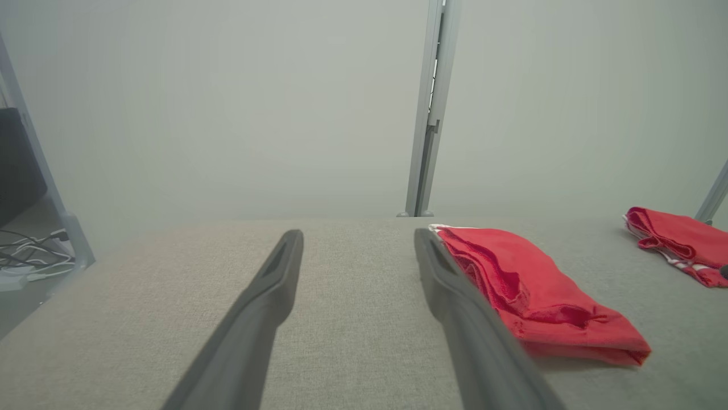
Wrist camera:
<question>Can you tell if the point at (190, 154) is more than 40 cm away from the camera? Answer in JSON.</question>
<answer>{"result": true}</answer>
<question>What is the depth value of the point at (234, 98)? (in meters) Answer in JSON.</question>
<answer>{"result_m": 0.643}</answer>
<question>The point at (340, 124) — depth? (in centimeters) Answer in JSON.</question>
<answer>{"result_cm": 70.0}</answer>
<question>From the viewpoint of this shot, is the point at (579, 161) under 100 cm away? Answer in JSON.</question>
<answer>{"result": true}</answer>
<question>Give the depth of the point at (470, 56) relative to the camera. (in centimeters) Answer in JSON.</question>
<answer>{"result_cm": 66.6}</answer>
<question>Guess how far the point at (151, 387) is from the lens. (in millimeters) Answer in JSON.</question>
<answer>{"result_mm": 203}</answer>
